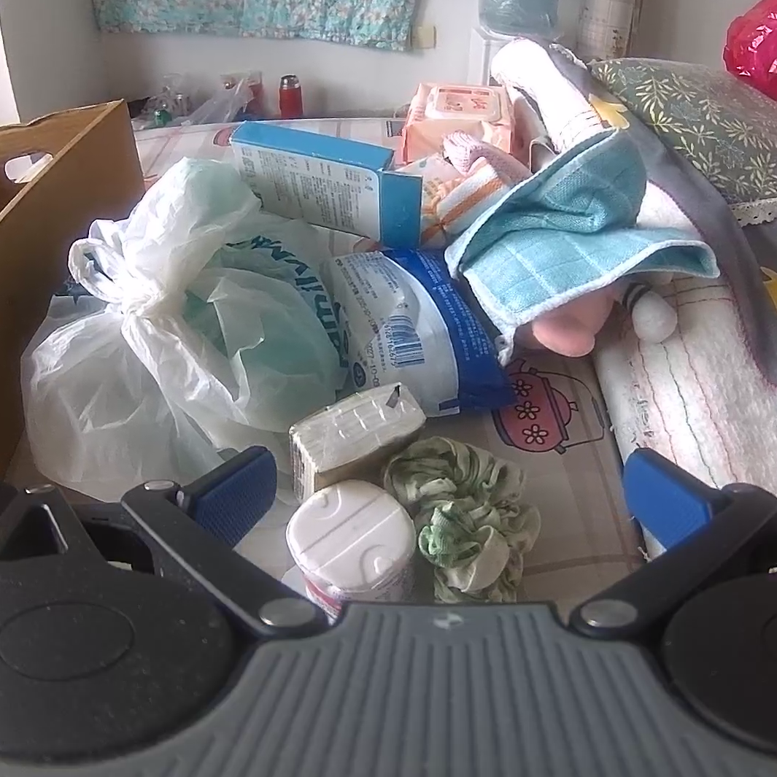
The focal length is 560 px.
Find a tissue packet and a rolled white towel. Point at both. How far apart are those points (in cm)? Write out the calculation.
Tissue packet: at (362, 428), depth ≈ 23.0 cm
Rolled white towel: at (690, 383), depth ≈ 29.5 cm
Gap across the image ≈ 17.4 cm
Depth gap = 29.5 - 23.0 = 6.5 cm
Distance = sqrt(gap across the image^2 + depth gap^2) = sqrt(17.4^2 + 6.5^2) = 18.6 cm
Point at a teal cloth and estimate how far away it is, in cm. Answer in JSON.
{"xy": [570, 245], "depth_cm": 31.5}
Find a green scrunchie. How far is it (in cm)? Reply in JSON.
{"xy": [470, 506], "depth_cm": 23.1}
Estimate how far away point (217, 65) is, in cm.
177.2
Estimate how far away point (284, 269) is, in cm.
31.1
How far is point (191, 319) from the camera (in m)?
0.26
